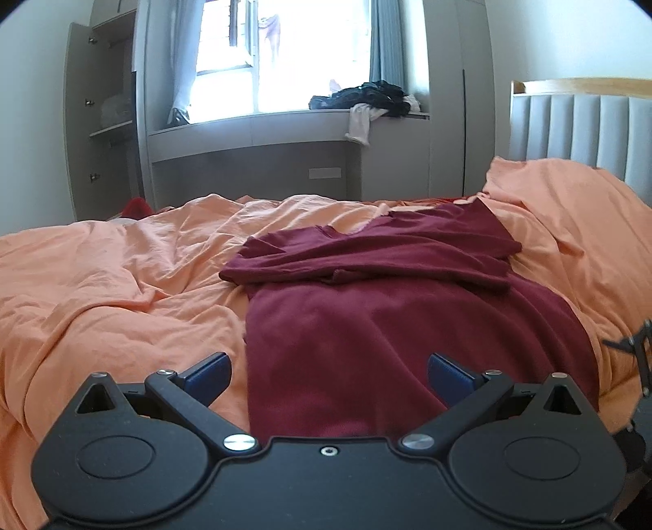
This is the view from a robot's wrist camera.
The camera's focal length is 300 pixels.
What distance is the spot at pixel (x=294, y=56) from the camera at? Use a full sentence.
The estimated depth of the spot at pixel (x=294, y=56) from the camera is 6.8 ft.
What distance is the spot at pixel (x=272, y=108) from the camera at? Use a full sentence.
The estimated depth of the spot at pixel (x=272, y=108) from the camera is 7.3 ft.
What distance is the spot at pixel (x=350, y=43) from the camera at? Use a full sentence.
The estimated depth of the spot at pixel (x=350, y=43) from the camera is 6.7 ft.
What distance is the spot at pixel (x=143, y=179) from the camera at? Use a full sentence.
The estimated depth of the spot at pixel (x=143, y=179) from the camera is 4.9 ft.
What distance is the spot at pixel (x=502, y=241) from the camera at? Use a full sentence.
The estimated depth of the spot at pixel (x=502, y=241) from the camera is 1.4 ft.
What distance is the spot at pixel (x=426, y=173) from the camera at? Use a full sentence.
The estimated depth of the spot at pixel (x=426, y=173) from the camera is 6.2 ft.
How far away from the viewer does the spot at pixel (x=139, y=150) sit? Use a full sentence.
From the lens, the spot at pixel (x=139, y=150) is about 4.7 ft away.
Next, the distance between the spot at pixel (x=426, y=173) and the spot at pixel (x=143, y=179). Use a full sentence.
The segment joining the spot at pixel (x=426, y=173) and the spot at pixel (x=143, y=179) has a length of 5.9 ft.
